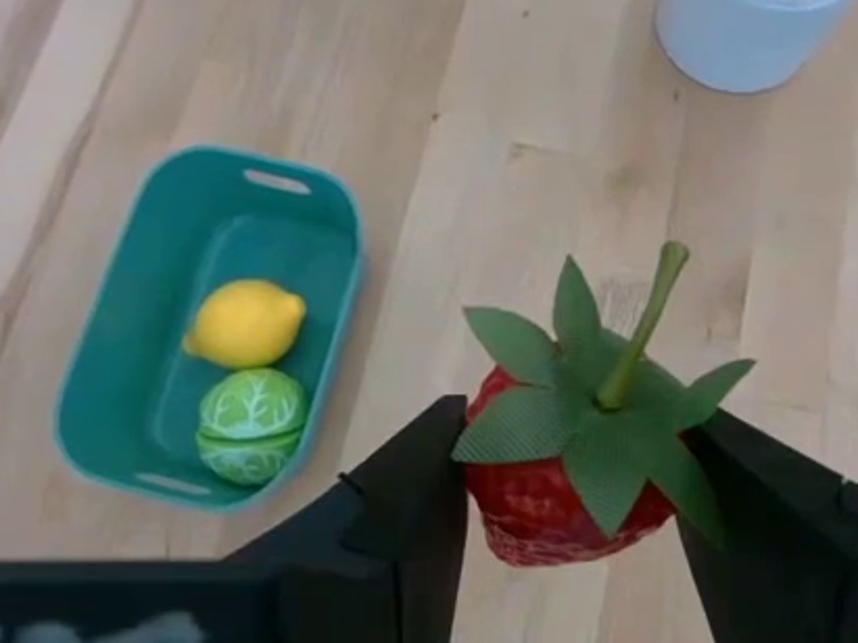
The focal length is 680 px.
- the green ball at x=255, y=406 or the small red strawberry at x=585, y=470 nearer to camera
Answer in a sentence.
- Of the green ball at x=255, y=406 and the small red strawberry at x=585, y=470, the camera is closer to the small red strawberry.
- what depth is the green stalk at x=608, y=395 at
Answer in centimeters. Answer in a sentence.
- The z-distance from the camera to the green stalk at x=608, y=395 is 8.6 centimeters.
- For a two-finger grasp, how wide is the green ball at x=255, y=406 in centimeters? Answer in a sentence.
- The breadth of the green ball at x=255, y=406 is about 4.3 centimeters.
